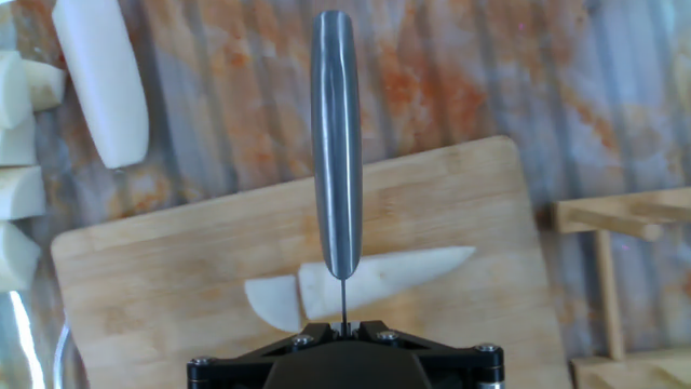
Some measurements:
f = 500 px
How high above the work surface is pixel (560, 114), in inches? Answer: It's 0.0 inches up.
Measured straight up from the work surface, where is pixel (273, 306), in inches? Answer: Its height is 1.1 inches.
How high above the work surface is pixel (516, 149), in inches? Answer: It's 0.7 inches up.
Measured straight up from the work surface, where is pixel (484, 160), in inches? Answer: It's 0.7 inches up.
